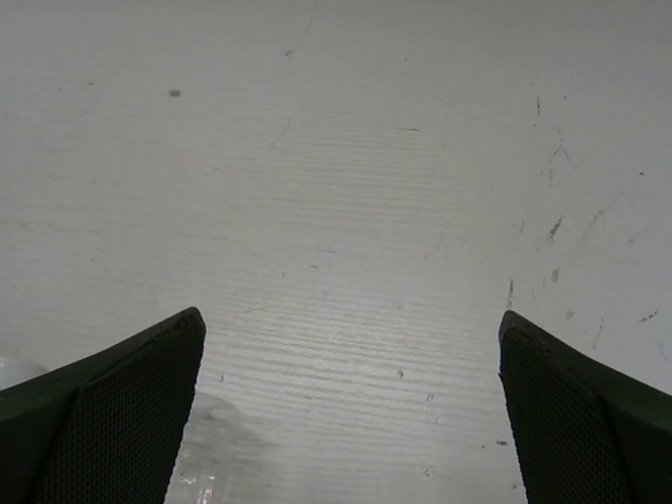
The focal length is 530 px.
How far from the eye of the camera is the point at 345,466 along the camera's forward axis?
0.724ft

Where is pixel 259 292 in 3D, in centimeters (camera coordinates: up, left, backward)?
(-2.0, 3.7, -26.2)

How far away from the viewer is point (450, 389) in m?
0.231

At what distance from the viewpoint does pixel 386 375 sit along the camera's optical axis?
0.776 feet

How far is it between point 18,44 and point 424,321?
32.2cm

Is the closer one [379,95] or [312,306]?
[312,306]

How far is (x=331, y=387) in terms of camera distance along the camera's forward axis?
0.776ft

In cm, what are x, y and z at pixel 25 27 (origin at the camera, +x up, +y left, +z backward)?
(14.9, 20.7, -36.9)

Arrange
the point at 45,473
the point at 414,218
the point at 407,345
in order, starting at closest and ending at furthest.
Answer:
1. the point at 45,473
2. the point at 407,345
3. the point at 414,218

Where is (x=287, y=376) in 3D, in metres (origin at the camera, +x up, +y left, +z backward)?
(-0.056, 0.022, -0.241)

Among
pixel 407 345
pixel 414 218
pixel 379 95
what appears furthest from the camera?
pixel 379 95

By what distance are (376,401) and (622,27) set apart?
0.916ft

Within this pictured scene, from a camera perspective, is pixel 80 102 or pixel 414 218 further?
pixel 80 102

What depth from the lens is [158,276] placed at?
0.889 ft

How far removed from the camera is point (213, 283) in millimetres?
267

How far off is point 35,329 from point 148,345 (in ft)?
0.590

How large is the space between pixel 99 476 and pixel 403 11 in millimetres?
330

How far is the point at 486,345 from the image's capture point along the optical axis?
0.782ft

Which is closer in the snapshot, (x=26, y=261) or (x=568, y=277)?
(x=568, y=277)

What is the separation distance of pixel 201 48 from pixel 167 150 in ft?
0.266

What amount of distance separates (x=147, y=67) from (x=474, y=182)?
21.6 centimetres

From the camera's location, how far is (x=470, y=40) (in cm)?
32.9

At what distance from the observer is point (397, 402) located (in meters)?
0.231
